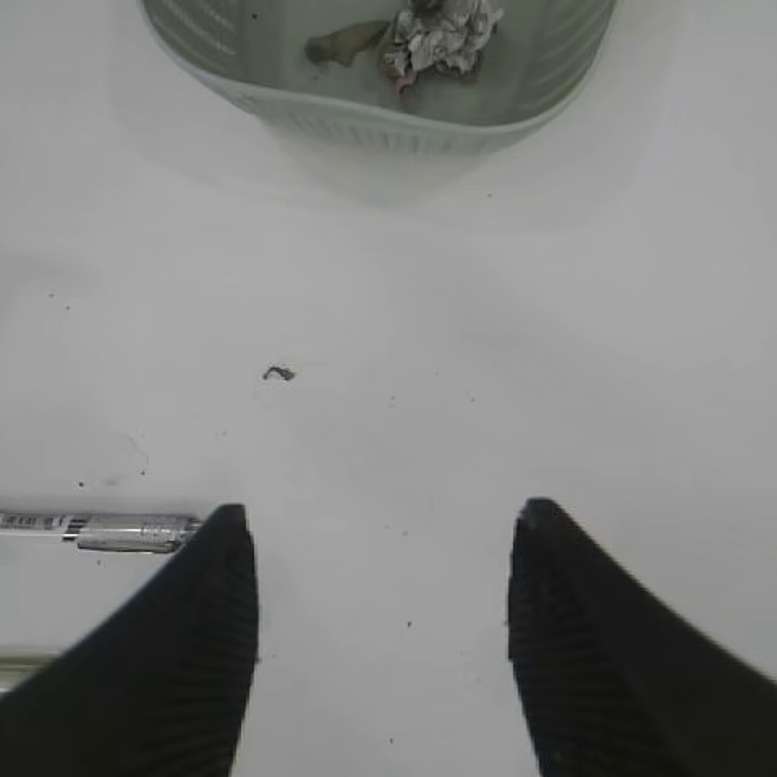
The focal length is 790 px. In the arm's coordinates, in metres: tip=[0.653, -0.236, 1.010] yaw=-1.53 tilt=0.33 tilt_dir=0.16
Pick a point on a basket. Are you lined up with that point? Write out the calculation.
Basket: pixel (240, 47)
Going straight down, the gripper lands at: (389, 367)
Offset right in the image ≈ -0.062 m
Offset up in the image ≈ 0.134 m
Image right, in the arm's axes = (cos(yaw), sin(yaw)) = (cos(-1.53), sin(-1.53)) = (0.041, -0.999)
Image up, in the arm's axes = (-sin(yaw), cos(yaw)) = (0.999, 0.041)
Move = offset right × image right + offset up × image up = -0.062 × (0.041, -0.999) + 0.134 × (0.999, 0.041) = (0.131, 0.067) m
New position = tip + move = (0.653, -0.236) + (0.131, 0.067) = (0.784, -0.169) m
Distance to move = √(0.131² + 0.067²) = 0.147 m
Lined up (within 0.02 m)? 0.147 ≥ 0.02, so no
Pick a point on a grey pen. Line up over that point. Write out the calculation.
Grey pen: pixel (140, 533)
Going straight down, the gripper lands at: (389, 367)
Offset right in the image ≈ -0.105 m
Offset up in the image ≈ -0.069 m
Image right, in the arm's axes = (cos(yaw), sin(yaw)) = (cos(-1.53), sin(-1.53)) = (0.041, -0.999)
Image up, in the arm's axes = (-sin(yaw), cos(yaw)) = (0.999, 0.041)
Move = offset right × image right + offset up × image up = -0.105 × (0.041, -0.999) + (-0.069) × (0.999, 0.041) = (-0.073, 0.102) m
New position = tip + move = (0.653, -0.236) + (-0.073, 0.102) = (0.580, -0.134) m
Distance to move = √((-0.073)² + 0.102²) = 0.125 m
Lined up before the move (within 0.02 m)? 0.125 ≥ 0.02, so no
